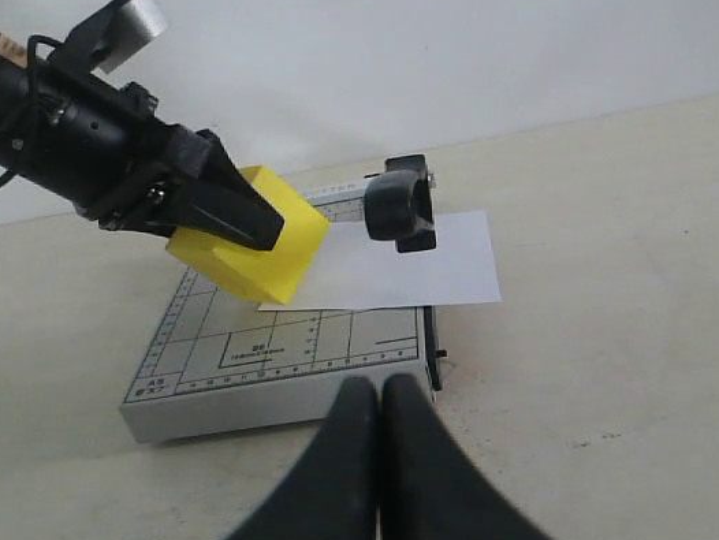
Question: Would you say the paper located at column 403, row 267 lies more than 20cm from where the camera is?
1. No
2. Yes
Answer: 2

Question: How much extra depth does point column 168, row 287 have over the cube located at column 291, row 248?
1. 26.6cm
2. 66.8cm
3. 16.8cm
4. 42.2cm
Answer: 3

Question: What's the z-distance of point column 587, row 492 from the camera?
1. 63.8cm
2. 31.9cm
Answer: 2

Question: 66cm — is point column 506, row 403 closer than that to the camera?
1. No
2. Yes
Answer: 2

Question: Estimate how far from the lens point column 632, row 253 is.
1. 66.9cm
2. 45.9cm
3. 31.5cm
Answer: 2

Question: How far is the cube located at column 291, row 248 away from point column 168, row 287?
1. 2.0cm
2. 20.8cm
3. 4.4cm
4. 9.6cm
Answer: 2

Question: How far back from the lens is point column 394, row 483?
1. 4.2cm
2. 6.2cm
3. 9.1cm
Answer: 3

